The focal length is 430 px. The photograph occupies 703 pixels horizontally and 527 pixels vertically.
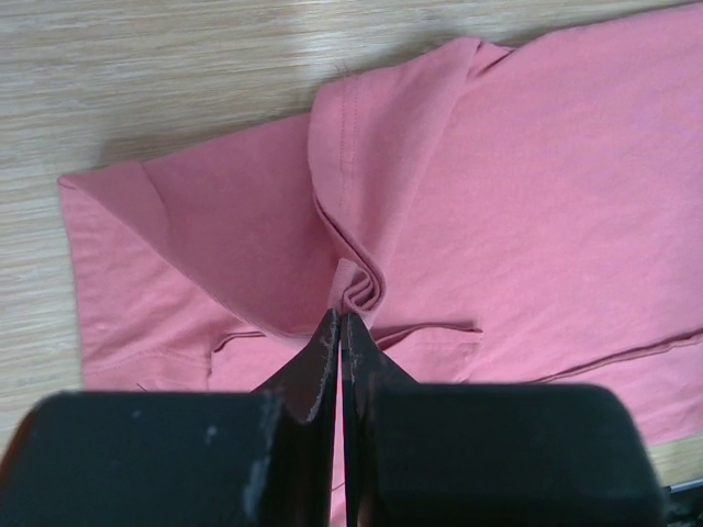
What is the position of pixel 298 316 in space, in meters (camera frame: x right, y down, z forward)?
(-0.034, 0.032, 0.271)

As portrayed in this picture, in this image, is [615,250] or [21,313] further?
[615,250]

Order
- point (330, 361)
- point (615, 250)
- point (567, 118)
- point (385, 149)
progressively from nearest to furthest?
point (330, 361) → point (385, 149) → point (567, 118) → point (615, 250)

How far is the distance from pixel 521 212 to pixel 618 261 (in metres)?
0.097

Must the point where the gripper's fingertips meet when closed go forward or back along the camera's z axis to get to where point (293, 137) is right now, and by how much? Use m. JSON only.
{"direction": "forward", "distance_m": 0.083}

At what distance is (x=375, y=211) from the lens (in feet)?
0.796

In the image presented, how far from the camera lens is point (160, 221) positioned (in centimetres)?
23.4

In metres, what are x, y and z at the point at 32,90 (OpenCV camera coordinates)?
(-0.152, -0.083, 0.203)

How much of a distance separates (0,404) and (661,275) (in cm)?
47.3

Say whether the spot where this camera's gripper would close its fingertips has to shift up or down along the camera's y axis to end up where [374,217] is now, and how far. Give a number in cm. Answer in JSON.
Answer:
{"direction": "up", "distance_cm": 4.5}

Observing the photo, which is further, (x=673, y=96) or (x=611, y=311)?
(x=611, y=311)

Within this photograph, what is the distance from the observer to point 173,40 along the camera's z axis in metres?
0.204

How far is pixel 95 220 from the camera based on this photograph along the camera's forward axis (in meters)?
0.234

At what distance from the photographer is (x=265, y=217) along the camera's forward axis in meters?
0.247

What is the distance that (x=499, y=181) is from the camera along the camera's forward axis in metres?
0.268

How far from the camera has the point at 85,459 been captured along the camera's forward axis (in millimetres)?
30

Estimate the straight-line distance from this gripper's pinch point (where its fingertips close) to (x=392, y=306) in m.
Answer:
0.149

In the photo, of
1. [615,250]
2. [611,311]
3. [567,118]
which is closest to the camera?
[567,118]

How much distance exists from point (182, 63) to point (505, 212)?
8.08 inches

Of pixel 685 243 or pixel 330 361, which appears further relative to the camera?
pixel 685 243

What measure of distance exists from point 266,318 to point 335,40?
162 millimetres

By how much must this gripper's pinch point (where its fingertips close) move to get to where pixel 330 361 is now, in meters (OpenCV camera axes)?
(-0.002, 0.003, -0.053)

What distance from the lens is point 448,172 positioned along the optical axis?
25.9 cm

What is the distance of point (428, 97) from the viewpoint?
8.77 inches

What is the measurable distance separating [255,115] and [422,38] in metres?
0.096

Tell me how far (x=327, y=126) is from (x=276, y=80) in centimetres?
3.5

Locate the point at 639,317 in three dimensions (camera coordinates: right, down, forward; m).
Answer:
(0.231, 0.042, 0.344)
